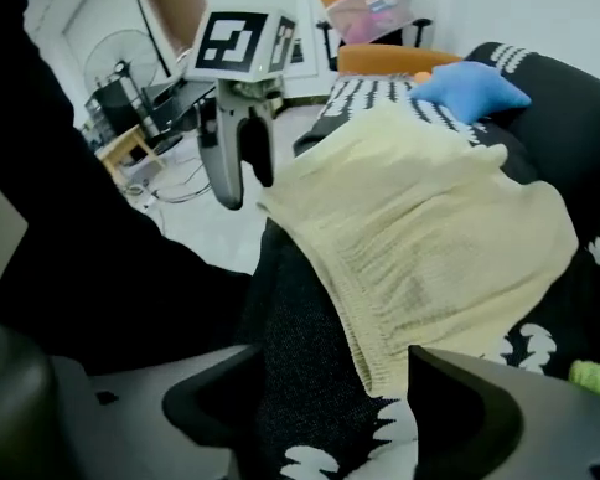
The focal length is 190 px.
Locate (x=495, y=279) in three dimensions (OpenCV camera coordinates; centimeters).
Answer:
(19.7, 3.8, 12.8)

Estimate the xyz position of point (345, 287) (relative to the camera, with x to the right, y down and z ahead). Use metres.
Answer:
(0.042, 0.044, 0.168)

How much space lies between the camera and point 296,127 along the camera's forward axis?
1372 millimetres

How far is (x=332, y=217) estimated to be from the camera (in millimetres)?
223

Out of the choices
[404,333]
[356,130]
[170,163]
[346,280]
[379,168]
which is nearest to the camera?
[404,333]

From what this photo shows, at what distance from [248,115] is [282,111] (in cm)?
188.3

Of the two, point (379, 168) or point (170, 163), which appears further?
point (170, 163)

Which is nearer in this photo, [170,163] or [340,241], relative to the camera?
[340,241]

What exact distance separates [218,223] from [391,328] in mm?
1000

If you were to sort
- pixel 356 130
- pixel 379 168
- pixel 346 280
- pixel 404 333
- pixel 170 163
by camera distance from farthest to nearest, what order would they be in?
pixel 170 163 → pixel 356 130 → pixel 379 168 → pixel 346 280 → pixel 404 333

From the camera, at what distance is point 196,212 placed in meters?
1.088

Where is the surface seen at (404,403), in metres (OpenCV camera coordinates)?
(0.076, 0.126, 0.099)

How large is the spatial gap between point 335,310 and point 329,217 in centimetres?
11.1

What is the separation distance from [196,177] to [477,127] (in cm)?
152.3

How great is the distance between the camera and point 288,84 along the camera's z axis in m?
1.538

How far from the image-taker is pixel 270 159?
0.232 metres

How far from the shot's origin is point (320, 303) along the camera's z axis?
0.560 feet

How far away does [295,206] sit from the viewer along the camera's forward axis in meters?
0.251

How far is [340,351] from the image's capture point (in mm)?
140

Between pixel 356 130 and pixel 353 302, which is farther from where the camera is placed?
pixel 356 130

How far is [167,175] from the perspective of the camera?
1453 millimetres

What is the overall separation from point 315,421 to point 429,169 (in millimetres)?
336

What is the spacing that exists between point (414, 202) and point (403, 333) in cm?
15.1
